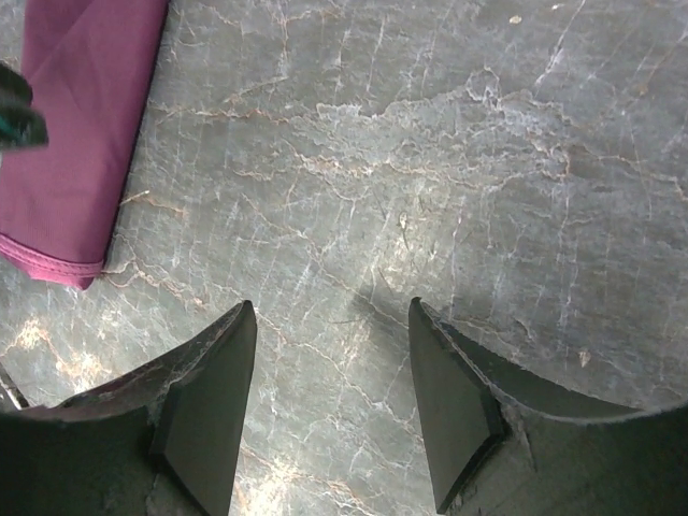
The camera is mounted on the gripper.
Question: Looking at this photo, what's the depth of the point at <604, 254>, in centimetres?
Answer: It's about 13.8 centimetres away.

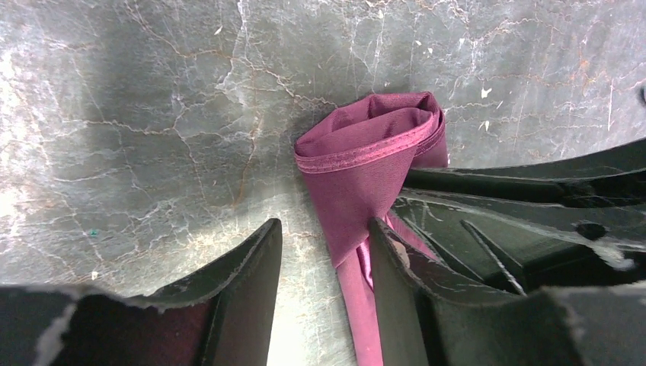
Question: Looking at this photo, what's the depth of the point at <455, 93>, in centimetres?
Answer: It's about 20.5 centimetres away.

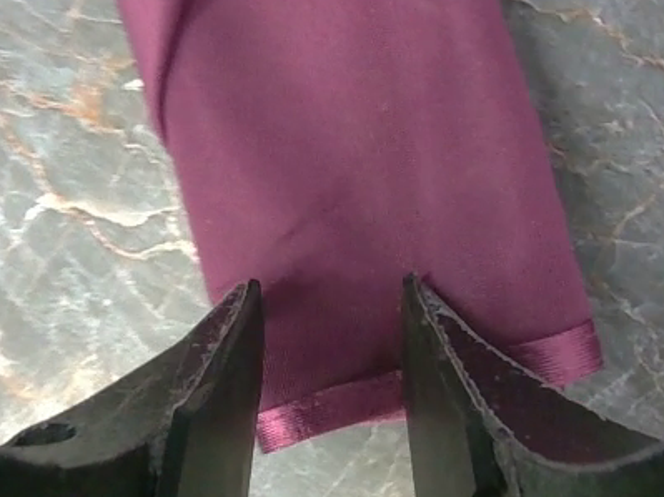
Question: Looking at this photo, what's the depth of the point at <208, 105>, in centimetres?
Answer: It's about 16.3 centimetres away.

